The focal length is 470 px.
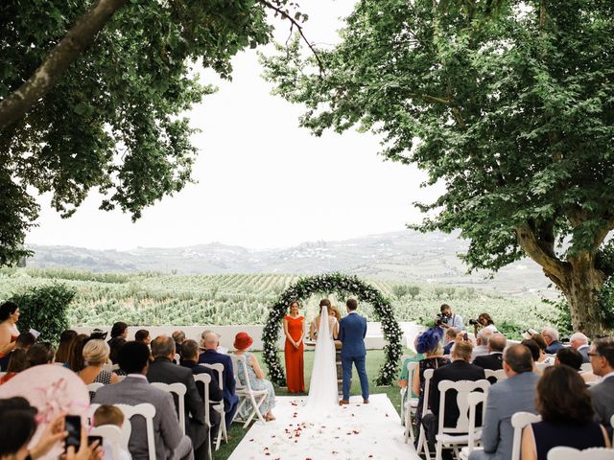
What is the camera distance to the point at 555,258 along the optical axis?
14.5 metres

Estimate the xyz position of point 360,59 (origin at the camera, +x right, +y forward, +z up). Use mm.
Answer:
(1800, 15750, 5758)

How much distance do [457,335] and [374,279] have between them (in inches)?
1813

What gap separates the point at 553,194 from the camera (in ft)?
40.5

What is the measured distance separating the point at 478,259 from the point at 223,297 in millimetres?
19045

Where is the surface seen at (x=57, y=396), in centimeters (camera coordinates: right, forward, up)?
(-111, 207, -74)

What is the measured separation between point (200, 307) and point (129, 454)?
2561cm

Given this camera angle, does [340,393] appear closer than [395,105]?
Yes

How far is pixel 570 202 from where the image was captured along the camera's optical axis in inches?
462

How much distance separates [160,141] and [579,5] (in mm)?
12231

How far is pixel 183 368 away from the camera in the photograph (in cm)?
512

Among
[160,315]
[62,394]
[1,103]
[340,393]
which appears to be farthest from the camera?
[160,315]

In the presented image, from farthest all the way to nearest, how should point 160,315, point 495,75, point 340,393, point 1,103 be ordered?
point 160,315
point 495,75
point 340,393
point 1,103

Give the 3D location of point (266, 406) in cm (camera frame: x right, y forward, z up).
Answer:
(-74, 843, -320)

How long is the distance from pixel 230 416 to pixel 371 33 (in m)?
12.8

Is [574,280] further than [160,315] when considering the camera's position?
No

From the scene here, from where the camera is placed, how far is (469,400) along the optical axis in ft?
15.1

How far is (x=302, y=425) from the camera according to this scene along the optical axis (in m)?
8.11

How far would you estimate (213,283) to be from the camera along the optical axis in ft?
149

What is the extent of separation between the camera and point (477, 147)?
13266 millimetres

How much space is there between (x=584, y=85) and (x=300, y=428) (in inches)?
422

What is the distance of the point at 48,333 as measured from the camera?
15570mm
